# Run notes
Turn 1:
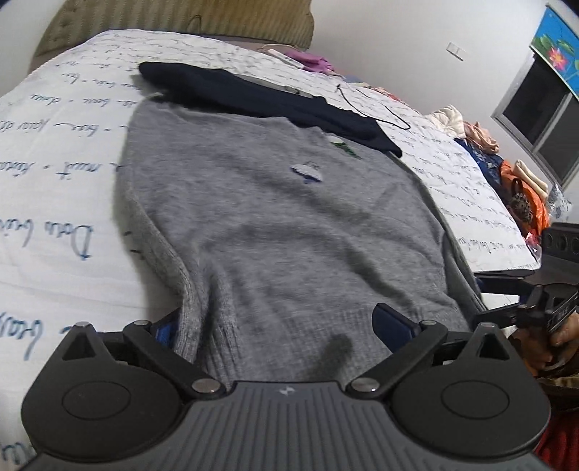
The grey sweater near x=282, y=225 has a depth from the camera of 20 centimetres.
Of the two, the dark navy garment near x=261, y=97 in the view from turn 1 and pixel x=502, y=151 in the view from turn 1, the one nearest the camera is the dark navy garment near x=261, y=97 in the view from turn 1.
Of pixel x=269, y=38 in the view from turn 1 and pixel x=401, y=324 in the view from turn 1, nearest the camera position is pixel x=401, y=324 in the view from turn 1.
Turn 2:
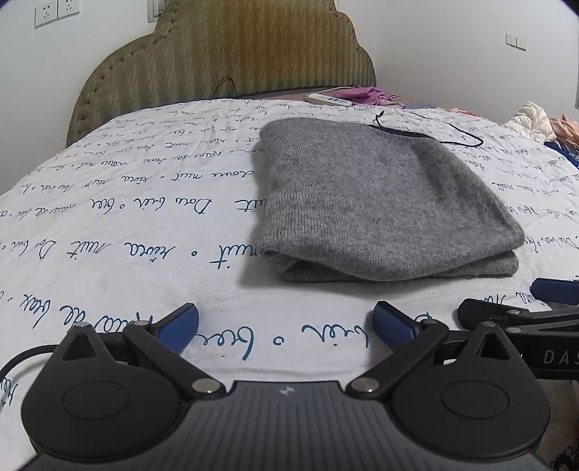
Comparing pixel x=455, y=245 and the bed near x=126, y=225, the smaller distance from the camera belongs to pixel x=455, y=245.
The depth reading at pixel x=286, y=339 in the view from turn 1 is 14 centimetres.
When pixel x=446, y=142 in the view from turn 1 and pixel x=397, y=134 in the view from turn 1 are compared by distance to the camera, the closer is pixel x=397, y=134 in the view from turn 1.
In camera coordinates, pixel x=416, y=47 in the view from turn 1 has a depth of 165 centimetres.
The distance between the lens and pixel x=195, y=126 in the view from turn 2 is 47 centimetres.
